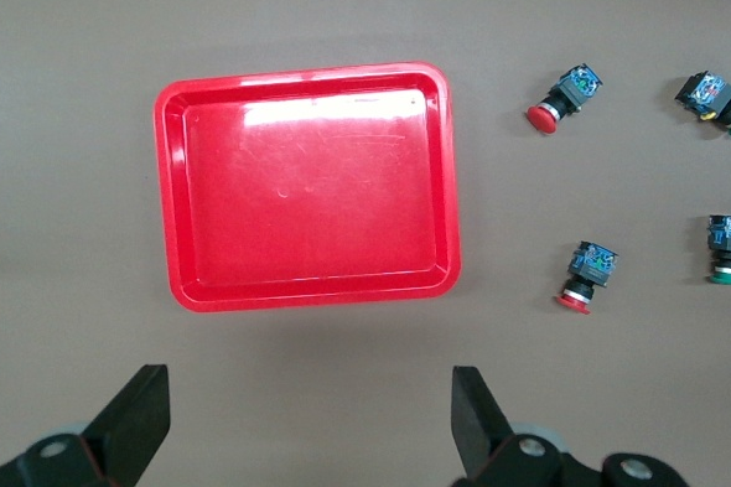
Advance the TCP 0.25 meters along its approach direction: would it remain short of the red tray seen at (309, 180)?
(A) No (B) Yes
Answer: B
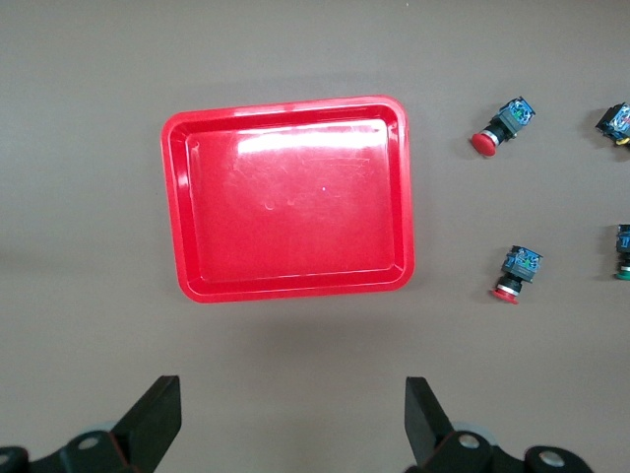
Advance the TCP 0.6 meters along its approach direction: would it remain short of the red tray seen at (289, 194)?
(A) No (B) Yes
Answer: A
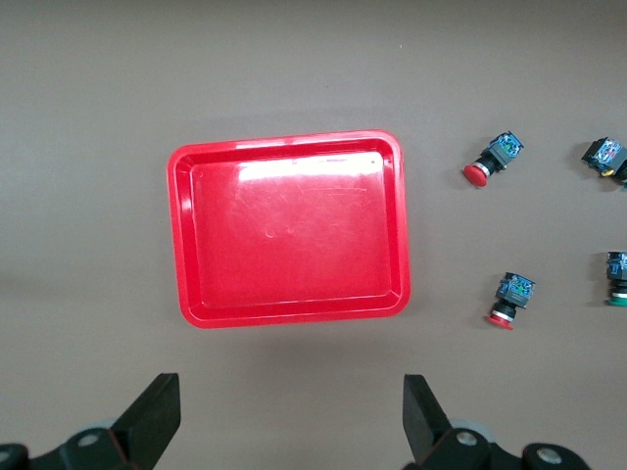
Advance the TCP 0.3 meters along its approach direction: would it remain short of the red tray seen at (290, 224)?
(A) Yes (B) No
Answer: A
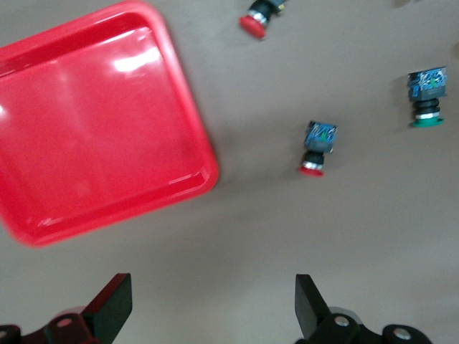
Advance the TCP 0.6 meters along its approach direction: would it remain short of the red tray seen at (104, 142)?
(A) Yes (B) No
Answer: B
